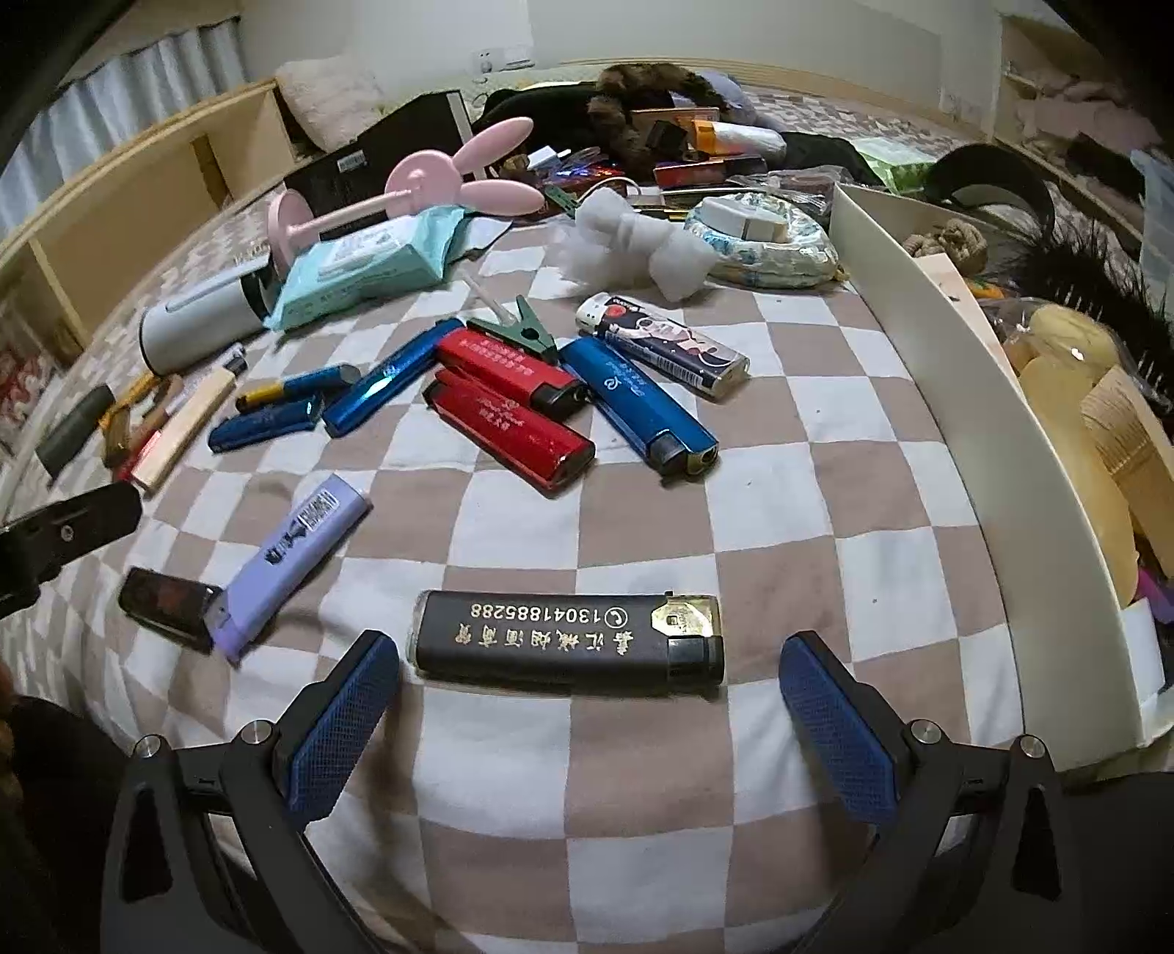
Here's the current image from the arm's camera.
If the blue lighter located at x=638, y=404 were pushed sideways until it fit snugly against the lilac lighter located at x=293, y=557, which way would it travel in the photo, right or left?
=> left
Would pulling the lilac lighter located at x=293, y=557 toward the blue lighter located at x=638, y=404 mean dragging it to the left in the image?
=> no
